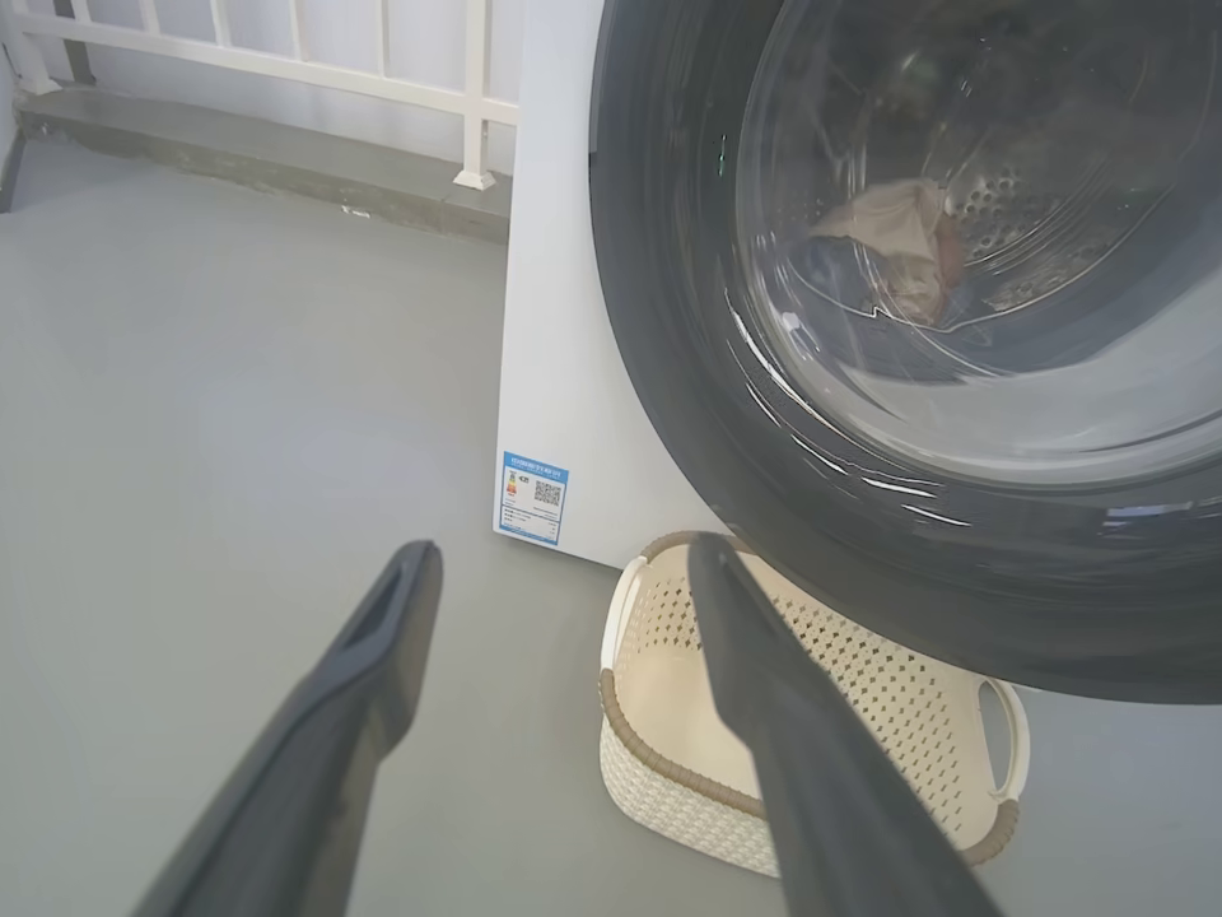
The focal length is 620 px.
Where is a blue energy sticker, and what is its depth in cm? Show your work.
Pixel: (535, 482)
Edges: (501, 493), (563, 504)
Size in the image = sqrt((563 - 501)^2 + (504 - 493)^2) = 63 px
Physical size ≈ 6.2 cm
Depth = focal length * physical size / size in the image = 620 * 6.2 / 63 = 61.0 cm
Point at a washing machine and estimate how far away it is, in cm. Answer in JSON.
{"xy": [954, 301], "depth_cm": 47.9}
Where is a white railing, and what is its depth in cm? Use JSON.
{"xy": [376, 87], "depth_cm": 112.7}
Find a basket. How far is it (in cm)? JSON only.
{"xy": [914, 717], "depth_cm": 50.9}
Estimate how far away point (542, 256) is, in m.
0.456
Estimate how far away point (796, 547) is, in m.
0.429
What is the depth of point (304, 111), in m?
1.260
